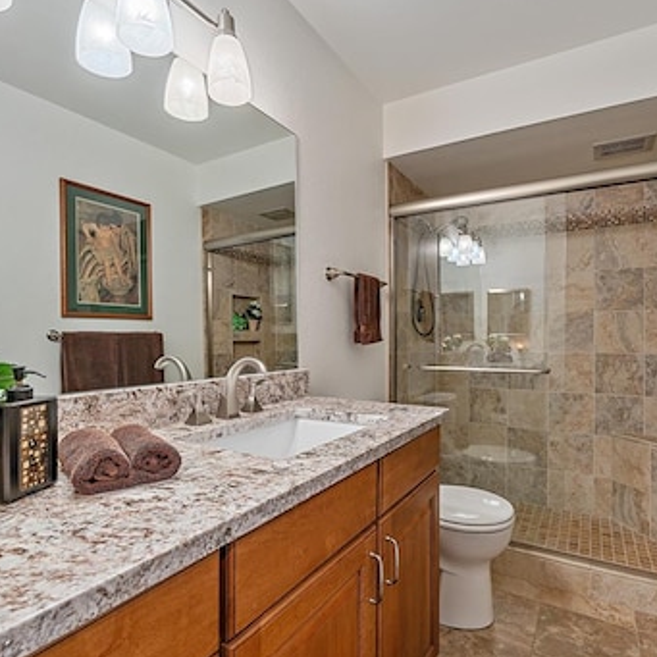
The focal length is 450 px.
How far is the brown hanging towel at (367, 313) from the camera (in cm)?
205.5
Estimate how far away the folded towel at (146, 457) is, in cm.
73.9
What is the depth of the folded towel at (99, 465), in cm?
69.1
